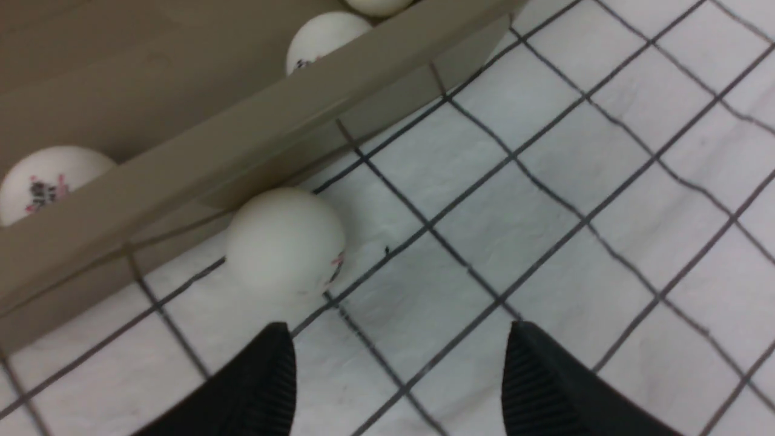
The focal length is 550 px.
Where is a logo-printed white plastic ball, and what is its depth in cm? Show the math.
Position in the image: (286, 231)
Edges: (235, 214), (337, 274)
Size in pixels = √((337 − 235)² + (274 − 214)²) = 118 px
Real size ≈ 4.0 cm
Distance = focal length × real size / size in pixels = 550 × 4.0 / 118 = 18.6 cm
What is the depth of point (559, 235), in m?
0.220
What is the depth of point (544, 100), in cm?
24.8
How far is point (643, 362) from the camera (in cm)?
20.0
